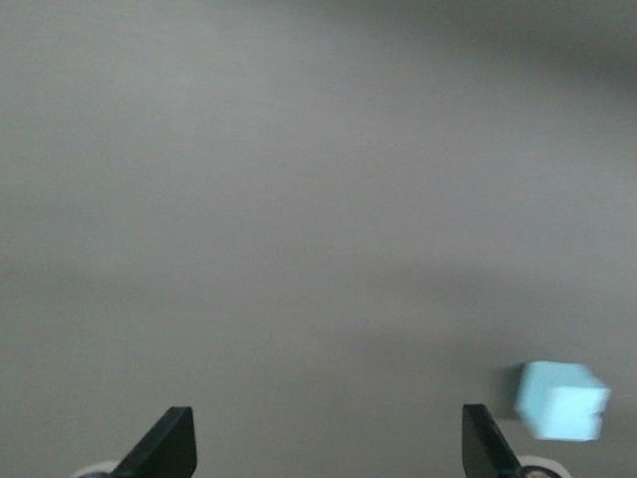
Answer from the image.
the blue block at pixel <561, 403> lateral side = Right
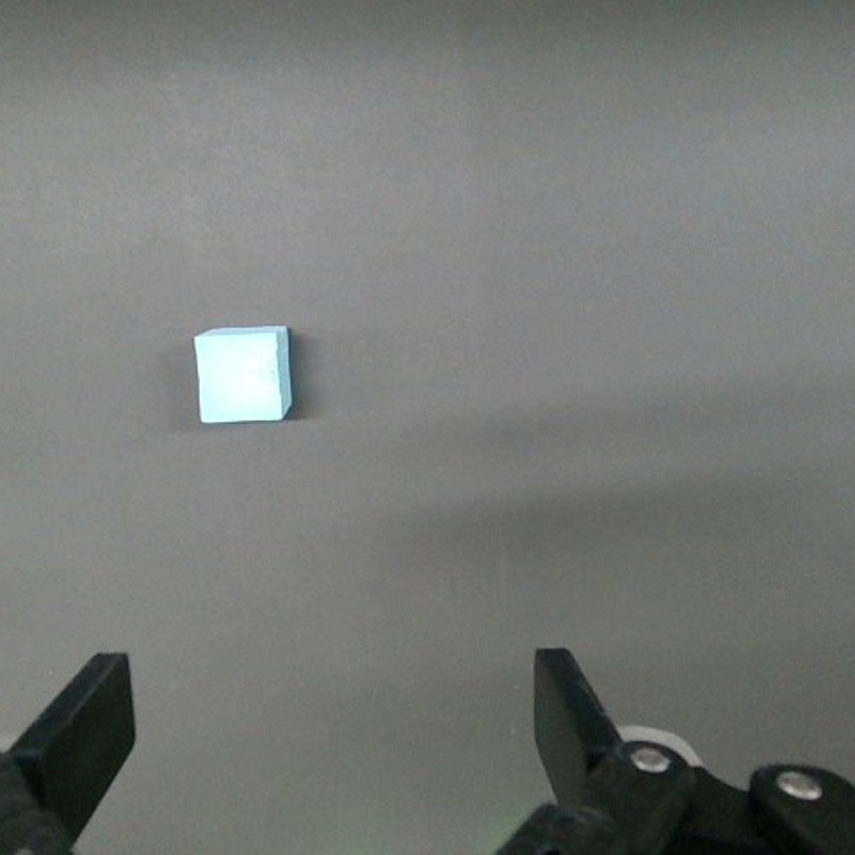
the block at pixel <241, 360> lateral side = Left
